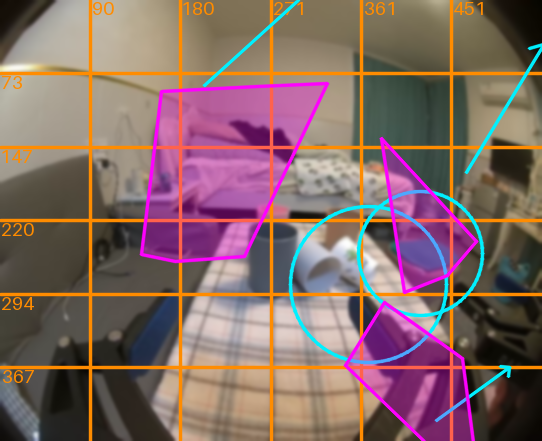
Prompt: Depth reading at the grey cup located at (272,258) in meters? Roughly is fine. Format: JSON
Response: {"value_m": 0.3}

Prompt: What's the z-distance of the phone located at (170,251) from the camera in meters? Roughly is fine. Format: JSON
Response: {"value_m": 0.8}

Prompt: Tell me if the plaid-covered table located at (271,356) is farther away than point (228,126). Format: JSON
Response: {"value": false}

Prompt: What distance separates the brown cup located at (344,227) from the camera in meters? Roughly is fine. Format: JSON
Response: {"value_m": 0.4}

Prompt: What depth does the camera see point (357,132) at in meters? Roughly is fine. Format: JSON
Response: {"value_m": 2.6}

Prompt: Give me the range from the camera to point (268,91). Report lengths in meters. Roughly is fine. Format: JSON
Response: {"value_m": 2.4}

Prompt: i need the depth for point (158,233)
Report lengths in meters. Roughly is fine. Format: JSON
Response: {"value_m": 0.8}

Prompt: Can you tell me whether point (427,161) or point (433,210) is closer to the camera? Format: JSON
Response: {"value": "point (433,210)"}

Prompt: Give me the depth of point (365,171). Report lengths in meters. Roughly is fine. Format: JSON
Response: {"value_m": 1.6}

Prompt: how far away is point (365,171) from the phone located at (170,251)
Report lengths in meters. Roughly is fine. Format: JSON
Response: {"value_m": 1.6}

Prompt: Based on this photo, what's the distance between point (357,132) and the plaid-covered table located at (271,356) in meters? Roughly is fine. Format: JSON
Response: {"value_m": 3.2}

